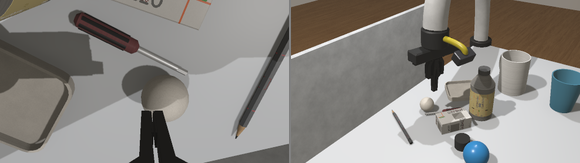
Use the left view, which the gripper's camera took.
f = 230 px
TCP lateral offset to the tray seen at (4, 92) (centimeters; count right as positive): -12.9
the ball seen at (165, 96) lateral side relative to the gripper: right
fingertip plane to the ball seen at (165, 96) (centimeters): 3.0
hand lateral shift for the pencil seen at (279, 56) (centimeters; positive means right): +11.0
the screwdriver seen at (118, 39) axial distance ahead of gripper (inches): 2.1
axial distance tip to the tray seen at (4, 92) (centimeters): 6.0
